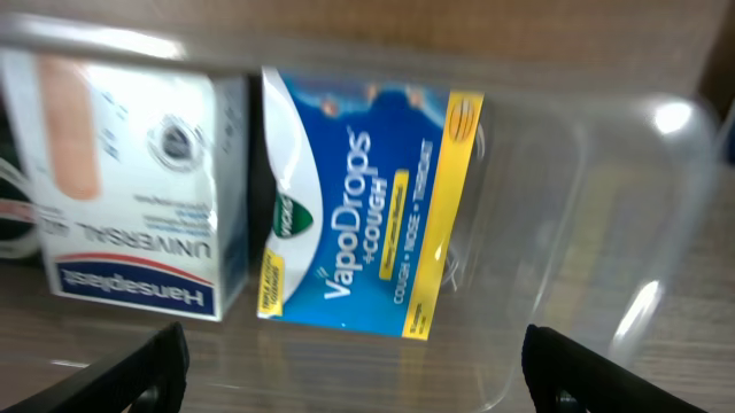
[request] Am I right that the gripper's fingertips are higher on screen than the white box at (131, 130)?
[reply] no
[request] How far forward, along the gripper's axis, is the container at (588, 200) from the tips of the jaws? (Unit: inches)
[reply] 3.6
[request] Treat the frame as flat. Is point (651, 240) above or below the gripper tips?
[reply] above
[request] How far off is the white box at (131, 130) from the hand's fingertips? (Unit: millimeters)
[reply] 115
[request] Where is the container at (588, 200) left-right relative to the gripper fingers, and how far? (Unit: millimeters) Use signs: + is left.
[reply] -108
